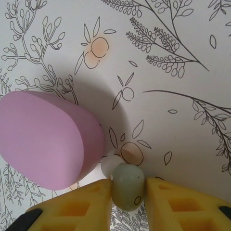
What's the camera depth reading for pixel (138, 10)? Roughly is fine.
Answer: 4 inches
distance pixel (66, 29) and pixel (107, 220)
Roughly is fine.
Answer: 4 inches
How far away does the pink oval block at (47, 139) sit from the point where this was shot? Roughly is fine.
Answer: 3 inches
What's the range from the camera to the loose earbud at (127, 184)? Roughly is fine.
Answer: 3 inches
does pixel (66, 29) sit closer to the lens than pixel (107, 220) does
Return a boolean.
Answer: false
depth of pixel (151, 128)
Roughly is fine.
Answer: 4 inches
Along the viewing direction, how far away is pixel (110, 136)? Roughly is fine.
Answer: 4 inches
